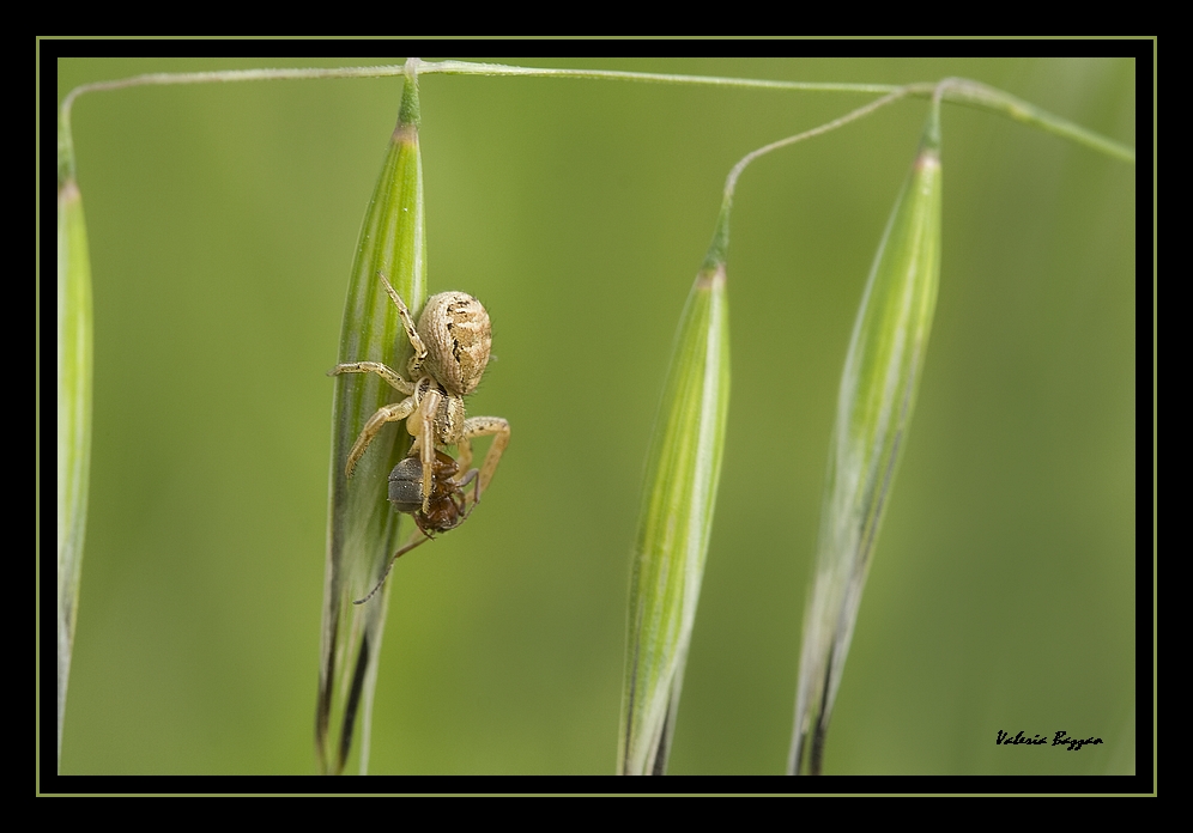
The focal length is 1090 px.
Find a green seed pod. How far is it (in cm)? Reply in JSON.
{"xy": [368, 481], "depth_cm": 3.8}
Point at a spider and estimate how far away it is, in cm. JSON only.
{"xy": [436, 387], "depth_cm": 4.3}
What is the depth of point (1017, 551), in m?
0.05
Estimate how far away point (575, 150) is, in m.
0.05
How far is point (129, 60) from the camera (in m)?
0.04
